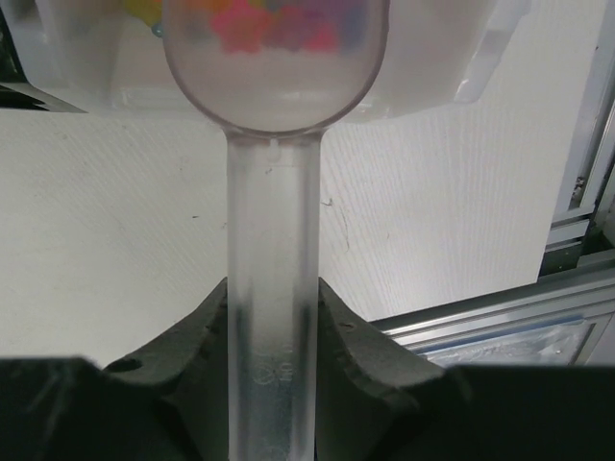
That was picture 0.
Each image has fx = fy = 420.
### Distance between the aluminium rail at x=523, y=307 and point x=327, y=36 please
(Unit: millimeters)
371mm.

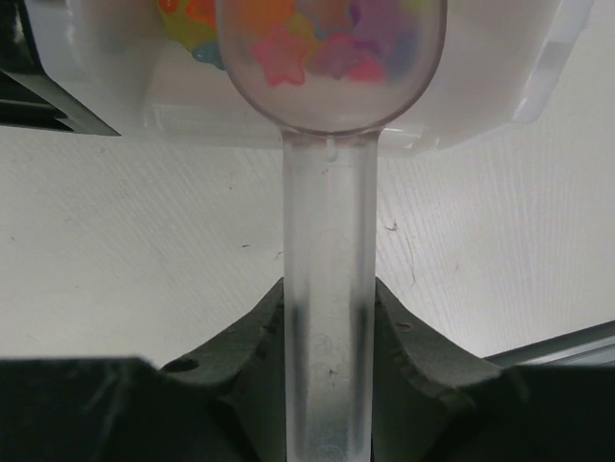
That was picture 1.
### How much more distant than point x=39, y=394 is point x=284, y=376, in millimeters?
69mm.

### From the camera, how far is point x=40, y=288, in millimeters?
243mm.

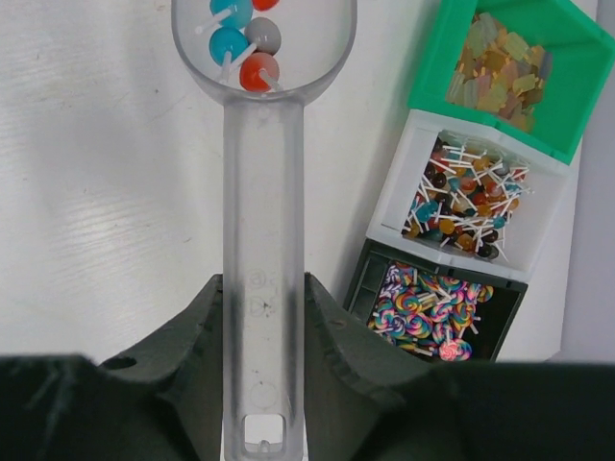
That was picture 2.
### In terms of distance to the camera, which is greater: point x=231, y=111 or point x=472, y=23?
Point x=472, y=23.

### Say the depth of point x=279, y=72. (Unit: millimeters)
129mm.

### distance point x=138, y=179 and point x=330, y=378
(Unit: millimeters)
271mm.

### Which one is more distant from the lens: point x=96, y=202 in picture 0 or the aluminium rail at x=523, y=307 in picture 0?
The aluminium rail at x=523, y=307 in picture 0.

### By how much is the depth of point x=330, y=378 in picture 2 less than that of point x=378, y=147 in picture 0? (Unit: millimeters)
158mm.

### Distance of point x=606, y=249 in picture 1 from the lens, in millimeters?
250mm.

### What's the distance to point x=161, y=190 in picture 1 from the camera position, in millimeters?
207mm.

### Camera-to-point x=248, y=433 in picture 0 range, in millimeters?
119mm.

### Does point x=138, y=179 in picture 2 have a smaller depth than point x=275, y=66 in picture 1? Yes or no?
No.

